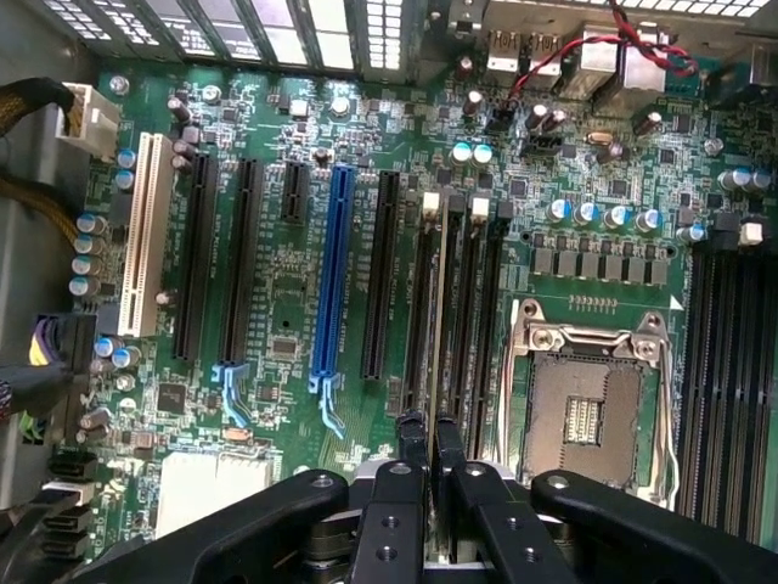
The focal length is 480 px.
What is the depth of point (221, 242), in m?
0.214
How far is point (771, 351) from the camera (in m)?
0.212
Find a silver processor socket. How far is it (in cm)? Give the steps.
Pixel: (590, 408)
Edges: (528, 406), (670, 399)
Span in pixels = sqrt((670 - 528)^2 + (406 - 399)^2) = 142 px
Actual span: about 6.2 cm
Distance from the camera = focal length * actual span / span in pixels = 480 * 6.2 / 142 = 21.0 cm
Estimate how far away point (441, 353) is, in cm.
21.1
